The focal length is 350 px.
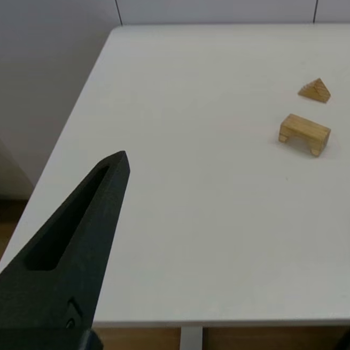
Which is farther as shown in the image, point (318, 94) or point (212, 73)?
point (212, 73)

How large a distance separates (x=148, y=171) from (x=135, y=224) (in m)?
0.079

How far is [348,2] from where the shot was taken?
0.624 m

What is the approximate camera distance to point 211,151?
46.2cm

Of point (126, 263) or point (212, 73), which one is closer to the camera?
point (126, 263)

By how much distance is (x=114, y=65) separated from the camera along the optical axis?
62.5cm

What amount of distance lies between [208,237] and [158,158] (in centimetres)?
13.8

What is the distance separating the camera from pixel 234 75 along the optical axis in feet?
1.877

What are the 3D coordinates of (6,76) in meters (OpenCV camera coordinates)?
(-0.372, -0.223, 0.854)

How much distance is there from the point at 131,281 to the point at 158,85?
33.2cm

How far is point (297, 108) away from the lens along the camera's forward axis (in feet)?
1.637

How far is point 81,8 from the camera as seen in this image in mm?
710

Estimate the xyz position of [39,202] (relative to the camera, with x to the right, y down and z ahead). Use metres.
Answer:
(-0.156, 0.032, 0.441)

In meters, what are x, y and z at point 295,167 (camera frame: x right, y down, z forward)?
(0.155, -0.010, 0.425)

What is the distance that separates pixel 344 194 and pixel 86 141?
0.349 m

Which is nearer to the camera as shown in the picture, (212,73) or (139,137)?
(139,137)

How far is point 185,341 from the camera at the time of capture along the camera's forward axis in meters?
0.925

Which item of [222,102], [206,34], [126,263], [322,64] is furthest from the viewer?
[206,34]

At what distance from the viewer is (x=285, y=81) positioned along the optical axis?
54.5 centimetres

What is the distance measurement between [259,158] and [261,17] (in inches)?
14.99

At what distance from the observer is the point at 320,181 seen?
406 mm

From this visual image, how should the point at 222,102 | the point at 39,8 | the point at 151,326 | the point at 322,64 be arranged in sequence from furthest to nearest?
1. the point at 39,8
2. the point at 322,64
3. the point at 222,102
4. the point at 151,326

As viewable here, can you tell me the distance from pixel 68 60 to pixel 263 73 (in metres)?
0.453
